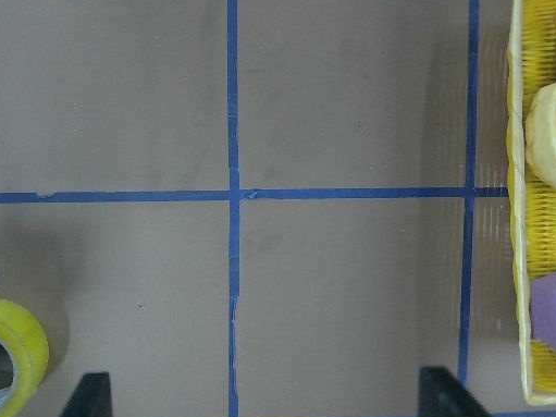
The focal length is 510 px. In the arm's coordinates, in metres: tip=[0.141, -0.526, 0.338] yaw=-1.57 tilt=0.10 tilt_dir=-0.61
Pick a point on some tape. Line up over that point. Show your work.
Tape: at (2, 320)
Spot straight below the gripper: (220, 252)
Gap right in the image ≈ -0.196 m
Gap up in the image ≈ -0.050 m
Image right, in the arm's axes = (cos(yaw), sin(yaw)) = (cos(-1.57), sin(-1.57)) = (0.001, -1.000)
Image up, in the arm's axes = (-sin(yaw), cos(yaw)) = (1.000, 0.001)
Move = gap right × image right + gap up × image up = -0.196 × (0.001, -1.000) + (-0.050) × (1.000, 0.001) = (-0.050, 0.196) m
New position = tip + move = (0.141, -0.526) + (-0.050, 0.196) = (0.091, -0.330) m
Distance to move = √((-0.050)² + 0.196²) = 0.202 m
Lined up already (within 0.02 m)? 0.202 ≥ 0.02, so no
